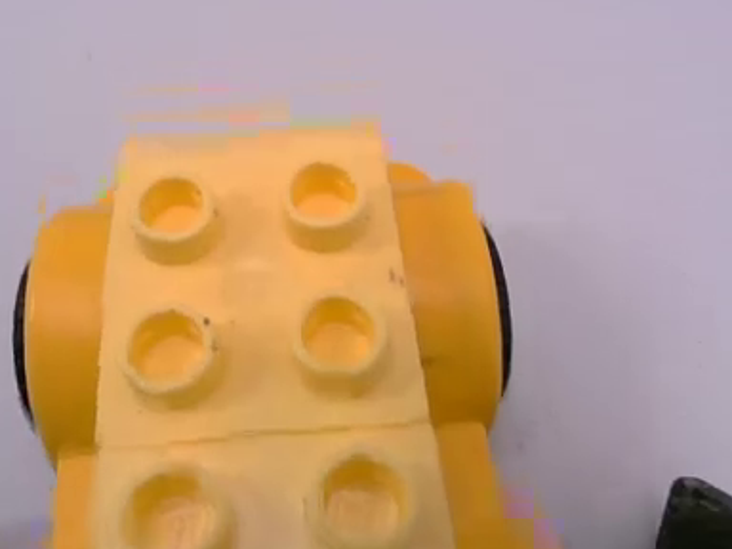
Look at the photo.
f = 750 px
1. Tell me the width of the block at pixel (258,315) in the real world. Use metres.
Around 0.031 metres across.
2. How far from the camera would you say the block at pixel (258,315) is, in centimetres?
7.6 centimetres, roughly.
